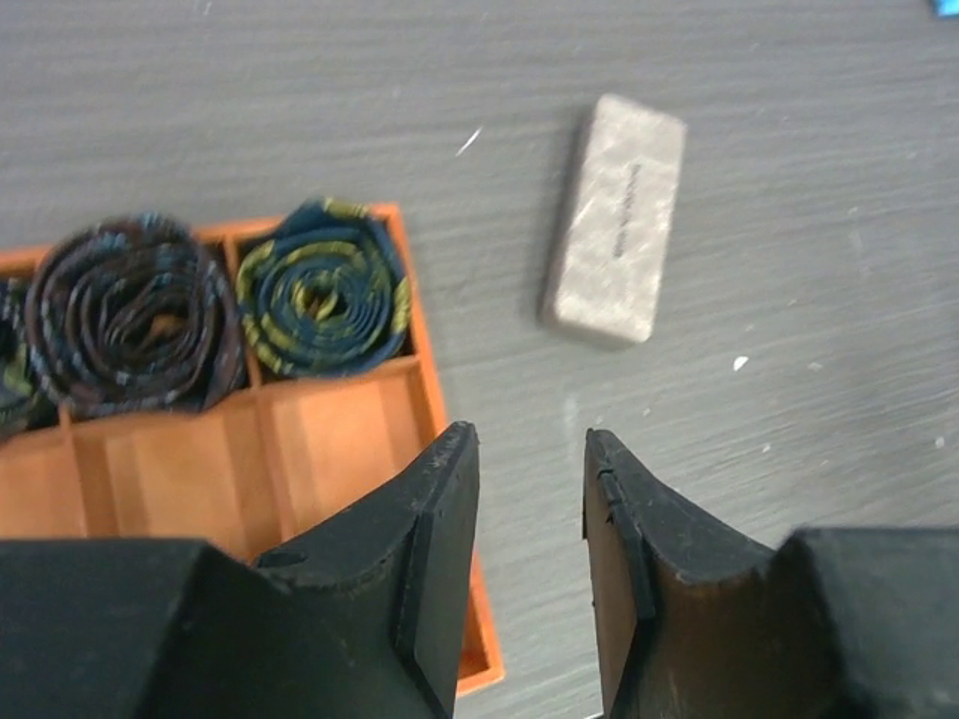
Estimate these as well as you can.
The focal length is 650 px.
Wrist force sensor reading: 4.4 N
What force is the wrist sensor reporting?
4.4 N
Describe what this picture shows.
Above a grey wood-grain surface, a dark two-fingered gripper is near an orange divided box with rolled dark fabric in some compartments, and a pale rectangular object lies off to the right.
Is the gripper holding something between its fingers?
No, there is nothing between its fingers.
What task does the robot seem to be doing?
It seems to be putting rolled-up fabric items into the compartments of an organizer, or taking them out.
I'm wondering whether the case at (618, 219) is less wide than 5 cm. Write 1 for yes and 0 for no.
0
